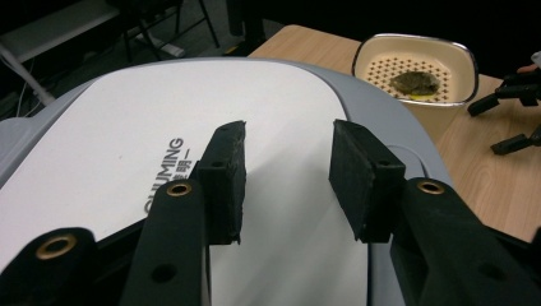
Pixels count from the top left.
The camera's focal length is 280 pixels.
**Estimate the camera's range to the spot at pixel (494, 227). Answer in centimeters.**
Close to 33.9cm.

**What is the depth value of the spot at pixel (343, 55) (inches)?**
The spot at pixel (343, 55) sits about 23.1in away.

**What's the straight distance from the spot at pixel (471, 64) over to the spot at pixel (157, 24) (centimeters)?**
Somewhere around 227.5cm.

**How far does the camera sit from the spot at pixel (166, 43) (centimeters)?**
It's 193.0cm away.

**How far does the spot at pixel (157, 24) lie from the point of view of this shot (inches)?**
Somewhere near 83.4in.

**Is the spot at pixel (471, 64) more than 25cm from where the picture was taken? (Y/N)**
Y

